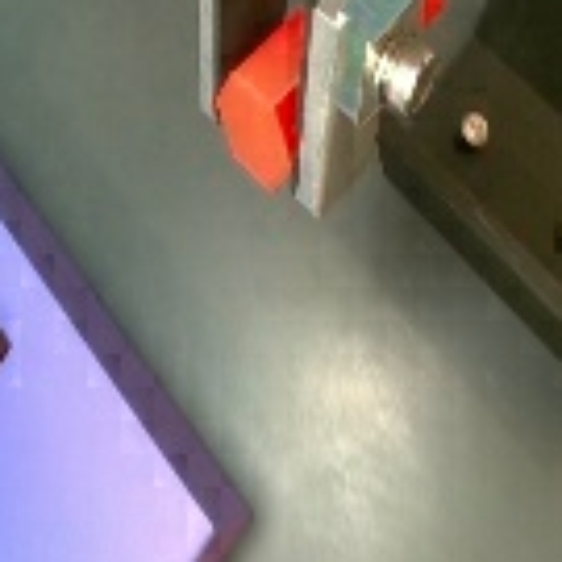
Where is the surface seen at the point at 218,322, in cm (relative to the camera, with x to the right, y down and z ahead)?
(-2.8, 1.4, 29.4)

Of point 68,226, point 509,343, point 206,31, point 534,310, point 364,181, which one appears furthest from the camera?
point 68,226

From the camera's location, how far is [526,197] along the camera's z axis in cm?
26.4

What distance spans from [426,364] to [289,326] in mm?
59

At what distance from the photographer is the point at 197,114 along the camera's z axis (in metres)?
0.311

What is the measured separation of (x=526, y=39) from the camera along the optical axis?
0.263 m

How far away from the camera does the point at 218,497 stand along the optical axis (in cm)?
25.3

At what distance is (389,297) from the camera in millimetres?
278

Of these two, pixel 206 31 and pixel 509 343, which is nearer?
pixel 206 31

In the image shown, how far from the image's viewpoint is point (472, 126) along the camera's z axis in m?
0.268

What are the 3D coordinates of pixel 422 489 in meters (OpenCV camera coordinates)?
(0.056, 0.062, 0.265)

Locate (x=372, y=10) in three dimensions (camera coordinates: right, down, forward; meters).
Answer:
(0.016, -0.036, 0.115)

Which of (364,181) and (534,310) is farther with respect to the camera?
(364,181)

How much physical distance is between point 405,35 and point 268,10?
0.045 m

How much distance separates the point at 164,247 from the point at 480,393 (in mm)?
147

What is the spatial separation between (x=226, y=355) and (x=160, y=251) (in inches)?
1.98

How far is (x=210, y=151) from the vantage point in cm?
30.6

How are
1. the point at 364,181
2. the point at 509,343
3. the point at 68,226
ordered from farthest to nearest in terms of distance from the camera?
the point at 68,226 → the point at 364,181 → the point at 509,343

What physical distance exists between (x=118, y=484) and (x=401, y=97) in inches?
6.54

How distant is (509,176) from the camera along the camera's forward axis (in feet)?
0.874

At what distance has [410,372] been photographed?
272 millimetres

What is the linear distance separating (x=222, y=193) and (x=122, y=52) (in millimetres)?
81

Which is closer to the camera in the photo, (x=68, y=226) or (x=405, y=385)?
(x=405, y=385)
